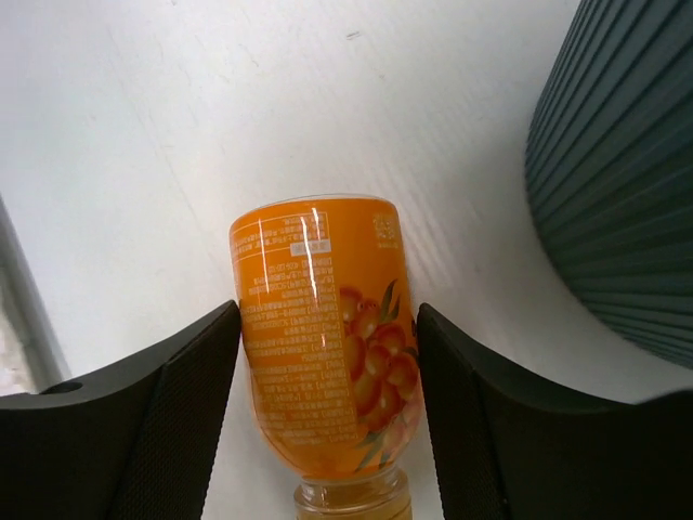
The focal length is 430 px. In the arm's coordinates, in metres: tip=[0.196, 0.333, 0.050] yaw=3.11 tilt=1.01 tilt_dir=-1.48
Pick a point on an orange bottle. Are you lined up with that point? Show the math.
Orange bottle: at (330, 347)
Spot straight below the gripper: (328, 313)
Offset right in the image ≈ 0.007 m
Offset up in the image ≈ -0.010 m
Image right, in the arm's axes = (cos(yaw), sin(yaw)) = (cos(3.11), sin(3.11)) = (-1.000, 0.032)
Image up, in the arm's axes = (-sin(yaw), cos(yaw)) = (-0.032, -1.000)
Move = offset right * image right + offset up * image up = 0.007 * (-1.000, 0.032) + (-0.010) * (-0.032, -1.000) = (-0.007, 0.010) m
Target = tip + move = (0.196, 0.333) + (-0.007, 0.010) = (0.189, 0.343) m
Length of the move = sqrt((-0.007)^2 + 0.010^2) = 0.012 m
Lined up (within 0.02 m)? 0.012 < 0.02, so yes
